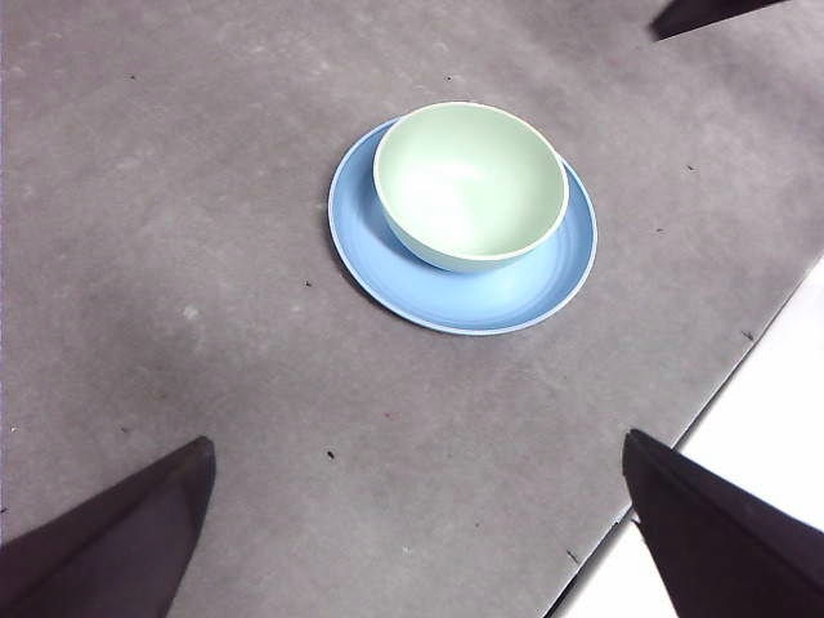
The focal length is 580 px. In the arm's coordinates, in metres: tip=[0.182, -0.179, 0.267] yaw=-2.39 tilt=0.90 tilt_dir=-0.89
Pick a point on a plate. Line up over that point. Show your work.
Plate: pixel (425, 290)
Spot straight below the gripper: (387, 586)
Error right in the picture: about 0.022 m
Error up in the picture: about 0.193 m
Picture right, in the arm's axes = (cos(yaw), sin(yaw)) = (cos(-2.39), sin(-2.39)) = (-0.731, -0.683)
Picture up, in the arm's axes = (-sin(yaw), cos(yaw)) = (0.683, -0.731)
Move = error right * picture right + error up * picture up = 0.022 * (-0.731, -0.683) + 0.193 * (0.683, -0.731) = (0.116, -0.156) m
Goal = tip + move = (0.182, -0.179) + (0.116, -0.156) = (0.298, -0.335) m
Length of the move = sqrt(0.116^2 + (-0.156)^2) = 0.194 m
Lined up before the move (within 0.02 m)? 0.194 >= 0.02, so no
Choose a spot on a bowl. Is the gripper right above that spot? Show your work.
Bowl: pixel (471, 187)
Spot straight below the gripper: (387, 586)
Error right in the picture: about 0.059 m
Error up in the picture: about 0.287 m
Picture right, in the arm's axes = (cos(yaw), sin(yaw)) = (cos(-2.39), sin(-2.39)) = (-0.731, -0.683)
Picture up, in the arm's axes = (-sin(yaw), cos(yaw)) = (0.683, -0.731)
Move = error right * picture right + error up * picture up = 0.059 * (-0.731, -0.683) + 0.287 * (0.683, -0.731) = (0.153, -0.250) m
Goal = tip + move = (0.182, -0.179) + (0.153, -0.250) = (0.335, -0.429) m
Length of the move = sqrt(0.153^2 + (-0.250)^2) = 0.293 m
Lined up (within 0.02 m)? 0.293 >= 0.02, so no
